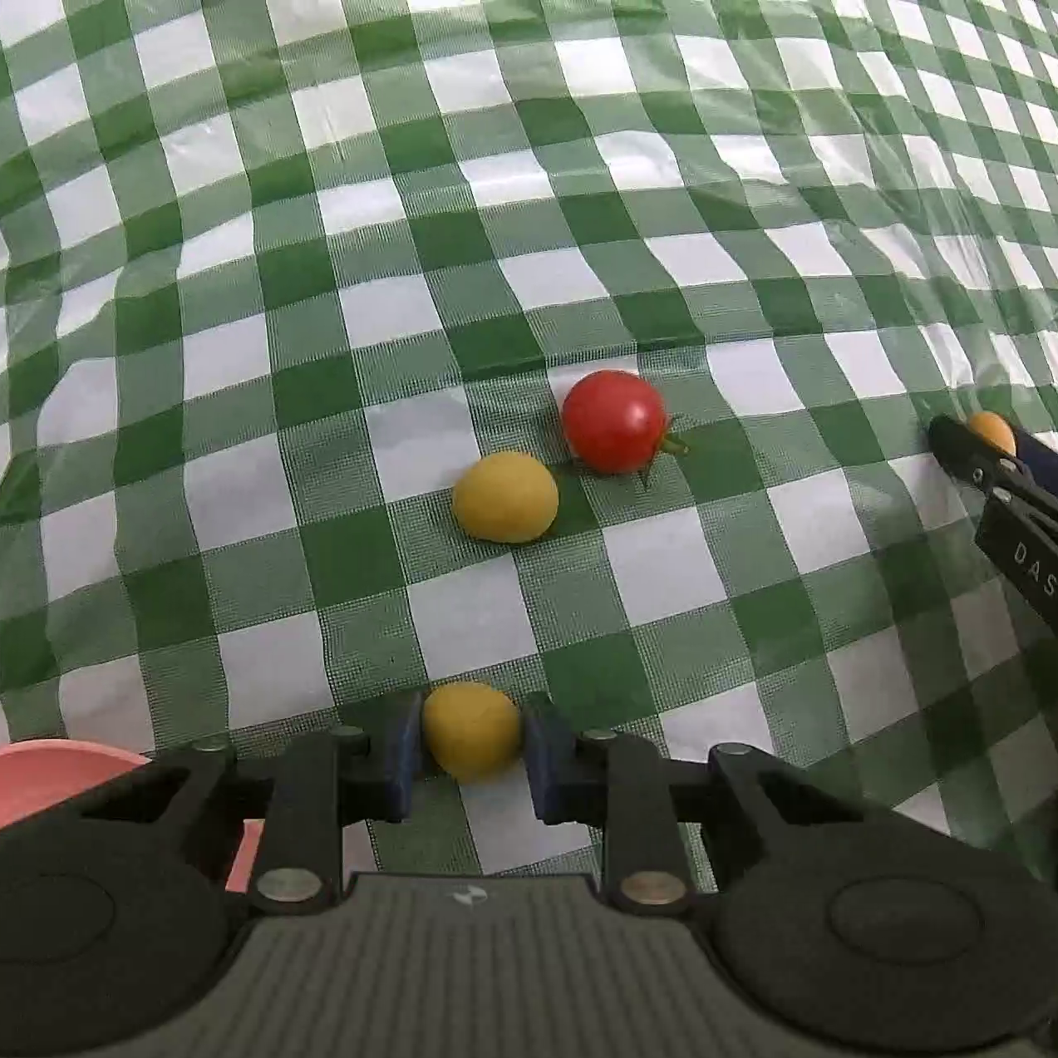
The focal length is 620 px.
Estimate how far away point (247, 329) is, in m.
0.202
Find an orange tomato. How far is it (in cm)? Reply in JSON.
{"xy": [992, 430], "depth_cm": 18.0}
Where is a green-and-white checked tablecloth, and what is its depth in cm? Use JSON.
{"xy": [407, 248], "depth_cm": 21.3}
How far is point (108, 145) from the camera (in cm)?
19.5
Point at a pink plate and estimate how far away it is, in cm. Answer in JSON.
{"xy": [5, 789], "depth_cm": 13.6}
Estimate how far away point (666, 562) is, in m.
0.181
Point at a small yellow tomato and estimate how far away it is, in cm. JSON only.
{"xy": [470, 730], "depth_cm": 13.3}
